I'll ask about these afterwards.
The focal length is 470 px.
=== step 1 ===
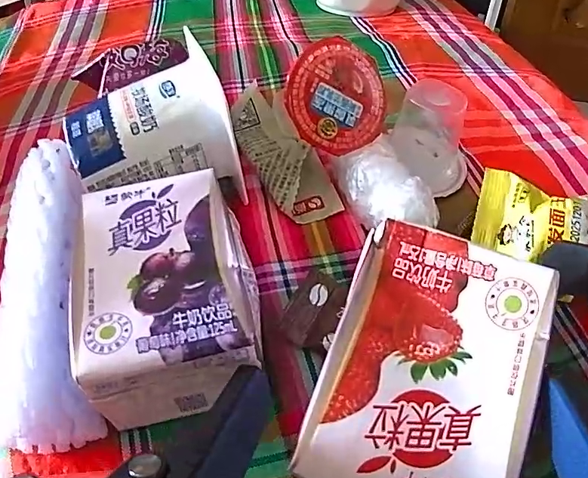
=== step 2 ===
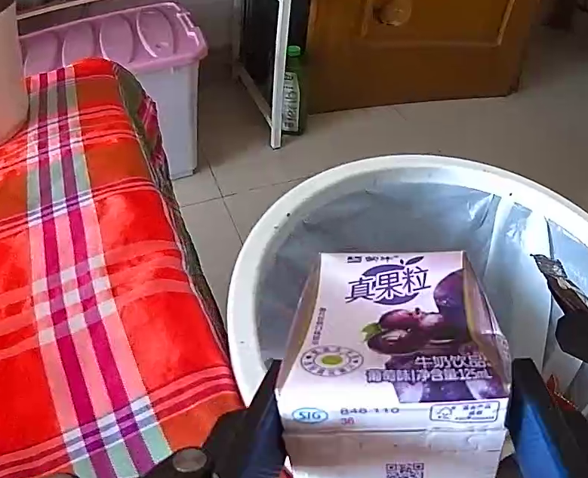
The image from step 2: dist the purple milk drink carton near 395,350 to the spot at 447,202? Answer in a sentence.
The direct distance between the purple milk drink carton near 395,350 and the spot at 447,202 works out to 21.1 cm.
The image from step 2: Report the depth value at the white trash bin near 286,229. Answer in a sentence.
The range from the camera to the white trash bin near 286,229 is 24.4 cm.
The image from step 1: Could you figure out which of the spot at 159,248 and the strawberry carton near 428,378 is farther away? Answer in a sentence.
For the spot at 159,248 versus the strawberry carton near 428,378, the deeper object is the spot at 159,248.
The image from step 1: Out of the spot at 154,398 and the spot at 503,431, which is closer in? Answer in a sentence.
When the spot at 154,398 and the spot at 503,431 are compared by distance to the camera, the closer is the spot at 503,431.
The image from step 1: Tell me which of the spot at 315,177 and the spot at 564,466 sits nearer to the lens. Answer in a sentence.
In the depth comparison of the spot at 315,177 and the spot at 564,466, the closer one is the spot at 564,466.
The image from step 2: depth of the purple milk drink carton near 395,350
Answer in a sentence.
The purple milk drink carton near 395,350 lies at roughly 10.6 cm from the camera.
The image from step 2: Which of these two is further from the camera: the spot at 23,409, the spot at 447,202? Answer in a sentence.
In terms of distance to the camera, between the spot at 23,409 and the spot at 447,202 the larger belongs to the spot at 447,202.
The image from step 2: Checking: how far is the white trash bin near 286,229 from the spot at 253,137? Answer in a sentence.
The estimated distance from the spot at 253,137 to the white trash bin near 286,229 is 97.3 cm.
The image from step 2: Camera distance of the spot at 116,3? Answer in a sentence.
Along the camera's viewing axis, the spot at 116,3 is 100.9 cm out.
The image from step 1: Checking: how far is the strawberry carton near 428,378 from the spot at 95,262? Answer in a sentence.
The distance from the strawberry carton near 428,378 to the spot at 95,262 is 9.9 cm.
